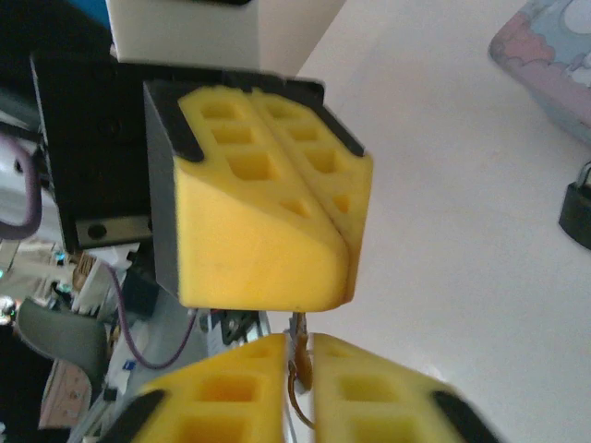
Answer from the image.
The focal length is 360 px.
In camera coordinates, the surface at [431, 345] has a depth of 0.249 m.
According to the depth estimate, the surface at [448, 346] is 0.239 m from the camera.
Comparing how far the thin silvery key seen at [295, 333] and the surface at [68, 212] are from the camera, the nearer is the thin silvery key seen at [295, 333].
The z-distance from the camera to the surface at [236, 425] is 0.060 m.
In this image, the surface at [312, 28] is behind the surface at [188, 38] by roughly 0.527 m.
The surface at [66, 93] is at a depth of 0.099 m.
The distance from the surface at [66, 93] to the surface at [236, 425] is 0.096 m.
